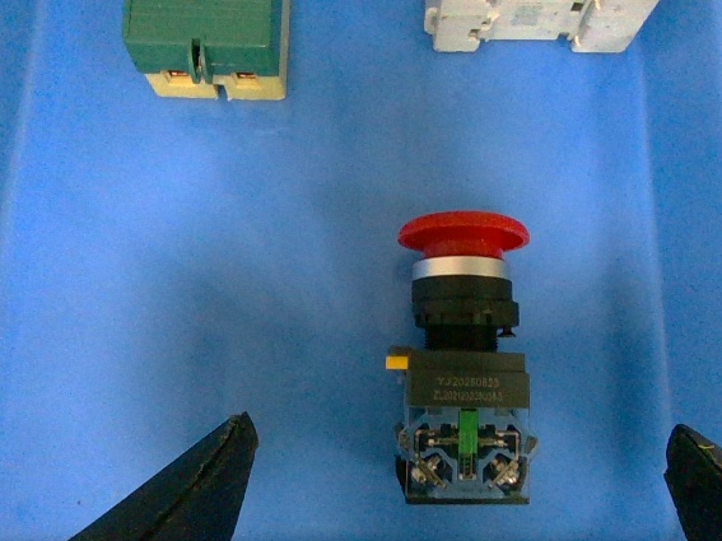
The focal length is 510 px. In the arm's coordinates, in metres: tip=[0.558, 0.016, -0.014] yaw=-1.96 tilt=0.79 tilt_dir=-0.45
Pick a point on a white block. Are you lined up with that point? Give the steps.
White block: pixel (535, 19)
Going straight down, the gripper lands at: (433, 426)
Error right in the picture ≈ 0.034 m
Error up in the picture ≈ 0.137 m
Picture right, in the arm's axes = (cos(yaw), sin(yaw)) = (cos(-1.96), sin(-1.96)) = (-0.379, -0.925)
Picture up, in the arm's axes = (-sin(yaw), cos(yaw)) = (0.925, -0.379)
Move = error right · picture right + error up · picture up = 0.034 · (-0.379, -0.925) + 0.137 · (0.925, -0.379) = (0.114, -0.083) m
New position = tip + move = (0.558, 0.016) + (0.114, -0.083) = (0.672, -0.067) m
Length of the move = √(0.114² + (-0.083)²) = 0.141 m
Lined up (within 0.02 m)? 0.141 ≥ 0.02, so no
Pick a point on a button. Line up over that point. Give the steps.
Button: pixel (462, 368)
Going straight down, the gripper lands at: (433, 426)
Error right in the picture ≈ 0.006 m
Error up in the picture ≈ 0.014 m
Picture right, in the arm's axes = (cos(yaw), sin(yaw)) = (cos(-1.96), sin(-1.96)) = (-0.379, -0.925)
Picture up, in the arm's axes = (-sin(yaw), cos(yaw)) = (0.925, -0.379)
Move = error right · picture right + error up · picture up = 0.006 · (-0.379, -0.925) + 0.014 · (0.925, -0.379) = (0.011, -0.011) m
New position = tip + move = (0.558, 0.016) + (0.011, -0.011) = (0.569, 0.005) m
Length of the move = √(0.011² + (-0.011)²) = 0.016 m
Lined up before the move (within 0.02 m)? 0.016 < 0.02, so yes
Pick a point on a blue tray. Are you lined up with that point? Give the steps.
Blue tray: pixel (154, 317)
Going straight down, the gripper lands at: (433, 426)
Error right in the picture ≈ -0.086 m
Error up in the picture ≈ 0.033 m
Picture right, in the arm's axes = (cos(yaw), sin(yaw)) = (cos(-1.96), sin(-1.96)) = (-0.379, -0.925)
Picture up, in the arm's axes = (-sin(yaw), cos(yaw)) = (0.925, -0.379)
Move = error right · picture right + error up · picture up = -0.086 · (-0.379, -0.925) + 0.033 · (0.925, -0.379) = (0.063, 0.067) m
New position = tip + move = (0.558, 0.016) + (0.063, 0.067) = (0.621, 0.083) m
Length of the move = √(0.063² + 0.067²) = 0.092 m
Lined up (within 0.02 m)? 0.092 ≥ 0.02, so no
